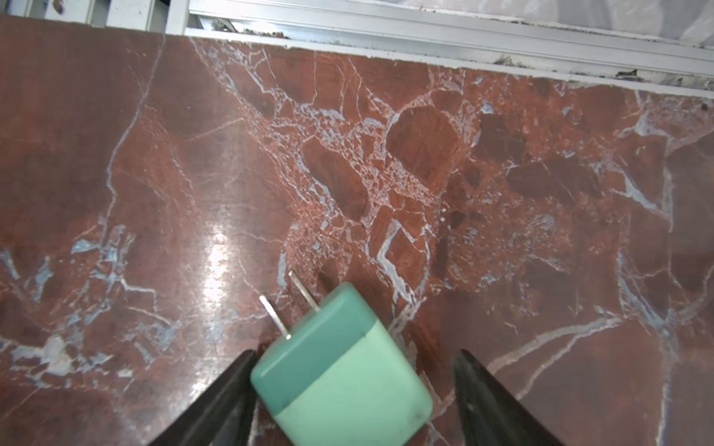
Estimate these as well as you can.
Query: sideways move needed to align with the teal plug at pixel (340, 389) in millimeters? Roughly is fine.
Result: Left by 4 mm
Query: lateral delta fingertips to the teal strip at pixel (298, 358)
(Unit: millimeters) Roughly is fine.
Result: Left by 17 mm
Query: How far does the teal plug at pixel (340, 389) lie from the point of view of this shot in millimeters? Roughly is fine.
Result: Approx. 76 mm
